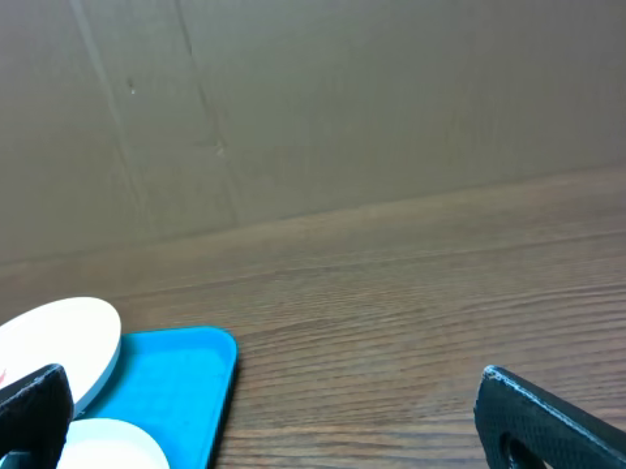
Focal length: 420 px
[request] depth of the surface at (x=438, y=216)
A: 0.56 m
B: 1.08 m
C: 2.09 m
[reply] A
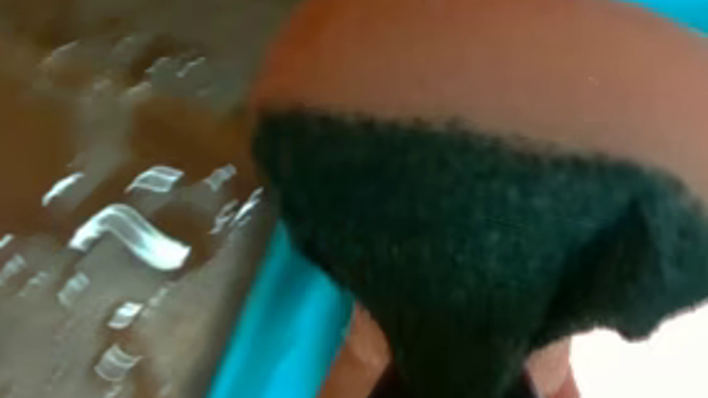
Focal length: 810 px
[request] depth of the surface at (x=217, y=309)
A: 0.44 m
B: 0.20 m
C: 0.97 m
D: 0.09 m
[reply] B
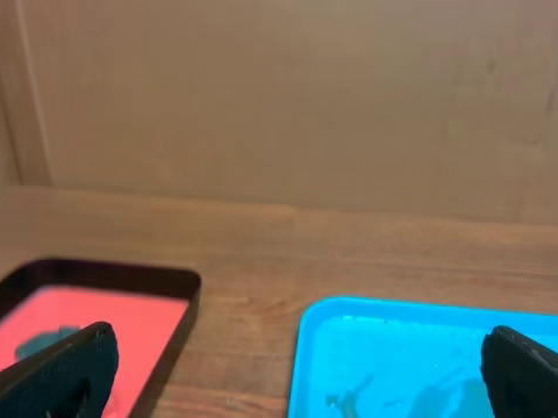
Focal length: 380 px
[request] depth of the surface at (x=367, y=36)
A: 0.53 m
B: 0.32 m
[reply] A
